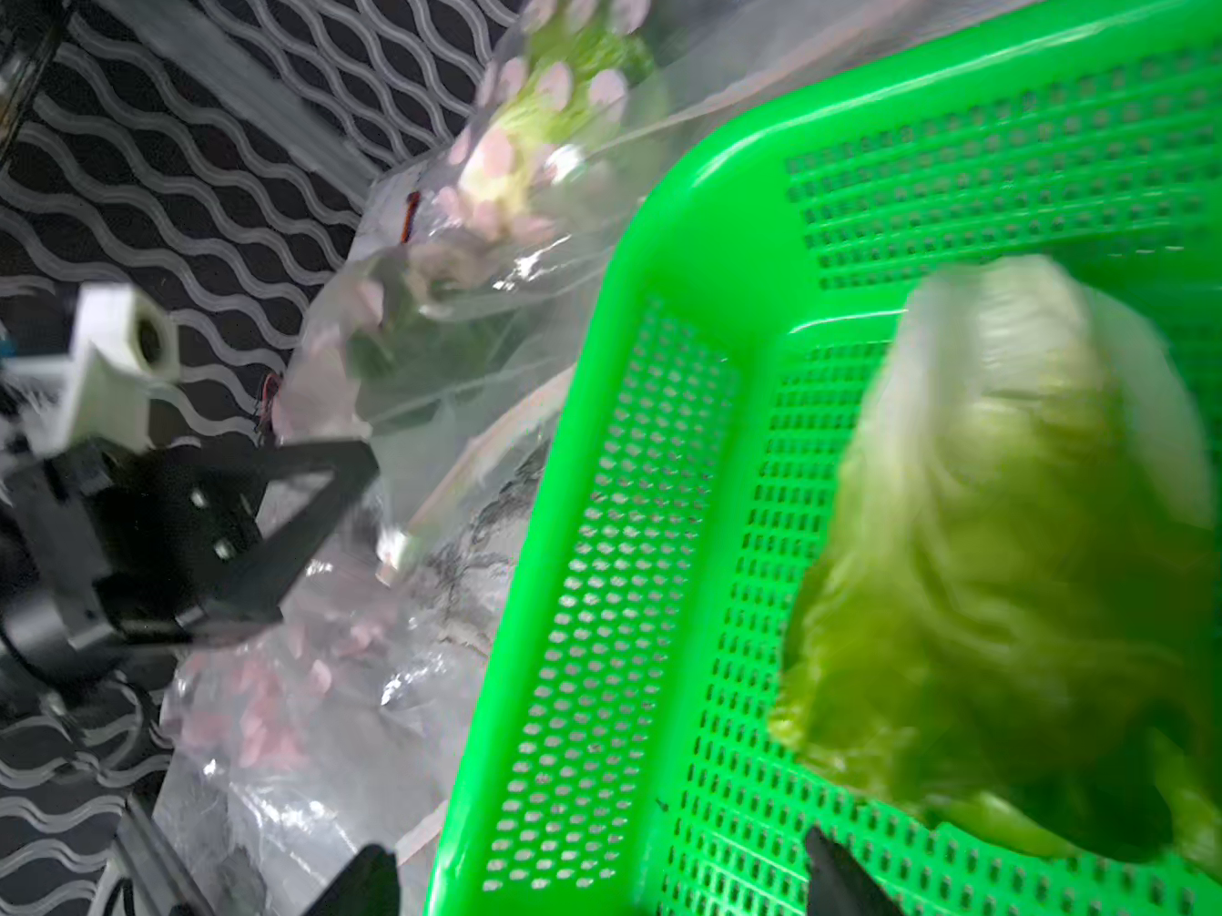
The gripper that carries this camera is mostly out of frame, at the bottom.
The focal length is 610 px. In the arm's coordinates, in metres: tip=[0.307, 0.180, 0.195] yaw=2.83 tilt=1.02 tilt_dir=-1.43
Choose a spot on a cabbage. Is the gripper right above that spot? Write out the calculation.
Cabbage: pixel (997, 652)
Spot straight below the gripper: (889, 849)
Error right in the image ≈ 0.054 m
Error up in the image ≈ 0.044 m
Image right, in the arm's axes = (cos(yaw), sin(yaw)) = (cos(2.83), sin(2.83)) = (-0.952, 0.307)
Image up, in the arm's axes = (-sin(yaw), cos(yaw)) = (-0.307, -0.952)
Move = error right · image right + error up · image up = 0.054 · (-0.952, 0.307) + 0.044 · (-0.307, -0.952) = (-0.065, -0.025) m
Goal = tip + move = (0.307, 0.180) + (-0.065, -0.025) = (0.242, 0.155) m
Distance to move = √((-0.065)² + (-0.025)²) = 0.070 m
Lined up (within 0.02 m)? 0.070 ≥ 0.02, so no
